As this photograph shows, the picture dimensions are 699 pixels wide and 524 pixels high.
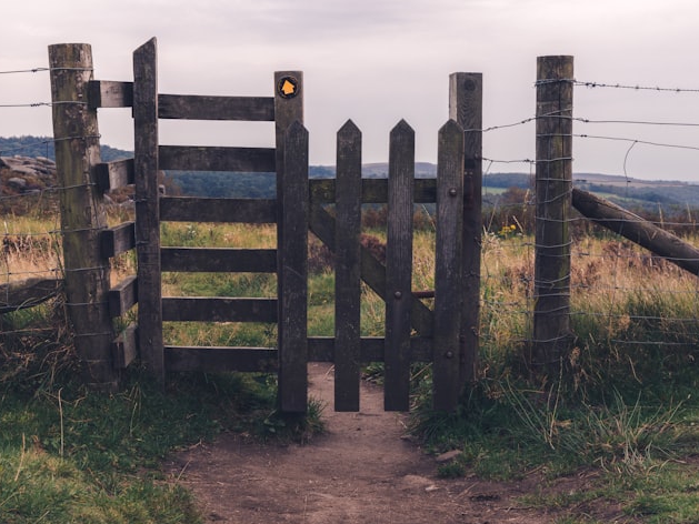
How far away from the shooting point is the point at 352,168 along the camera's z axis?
7182 millimetres

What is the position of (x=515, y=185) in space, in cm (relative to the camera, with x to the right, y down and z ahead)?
(162, -75, 925)

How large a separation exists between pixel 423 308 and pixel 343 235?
891 mm

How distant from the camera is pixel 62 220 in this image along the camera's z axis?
722 cm

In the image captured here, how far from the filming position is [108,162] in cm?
724

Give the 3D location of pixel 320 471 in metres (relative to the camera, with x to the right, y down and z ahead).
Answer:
(-0.22, 1.61, 7.08)

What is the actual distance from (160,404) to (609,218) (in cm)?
396

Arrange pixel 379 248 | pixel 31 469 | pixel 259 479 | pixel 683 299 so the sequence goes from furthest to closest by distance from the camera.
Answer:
pixel 379 248 > pixel 683 299 > pixel 259 479 > pixel 31 469

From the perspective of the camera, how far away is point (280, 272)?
291 inches

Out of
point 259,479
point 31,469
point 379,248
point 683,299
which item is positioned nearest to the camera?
point 31,469

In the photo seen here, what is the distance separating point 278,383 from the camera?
762 centimetres

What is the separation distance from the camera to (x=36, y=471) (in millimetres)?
5626

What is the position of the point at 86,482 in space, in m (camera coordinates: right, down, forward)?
(-1.67, 1.40, 5.80)

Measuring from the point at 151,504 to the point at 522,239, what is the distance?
8.74 meters

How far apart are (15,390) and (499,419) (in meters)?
3.81

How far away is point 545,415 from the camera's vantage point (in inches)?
283

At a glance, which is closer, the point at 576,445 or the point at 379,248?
the point at 576,445

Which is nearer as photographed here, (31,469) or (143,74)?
(31,469)

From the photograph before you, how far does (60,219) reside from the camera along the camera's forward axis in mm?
7423

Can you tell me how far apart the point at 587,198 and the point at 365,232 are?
10.3m

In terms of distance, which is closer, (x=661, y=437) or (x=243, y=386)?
(x=661, y=437)

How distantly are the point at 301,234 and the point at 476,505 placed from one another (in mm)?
2436

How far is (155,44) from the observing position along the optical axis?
7230 millimetres
